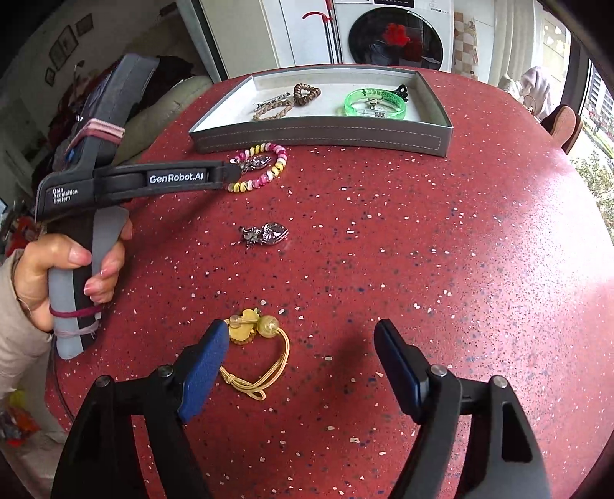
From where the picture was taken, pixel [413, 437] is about 93 millimetres away.
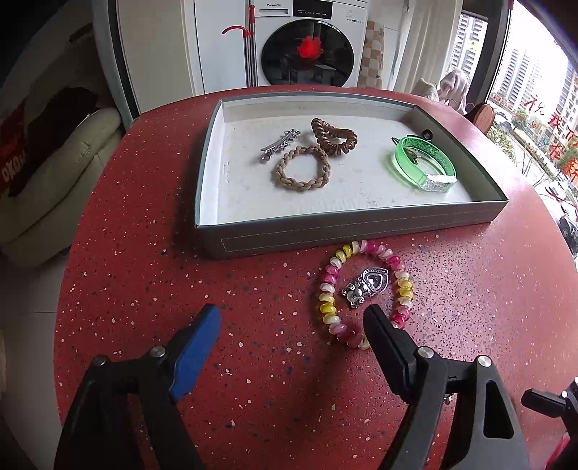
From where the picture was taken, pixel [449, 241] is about 159 millimetres away.
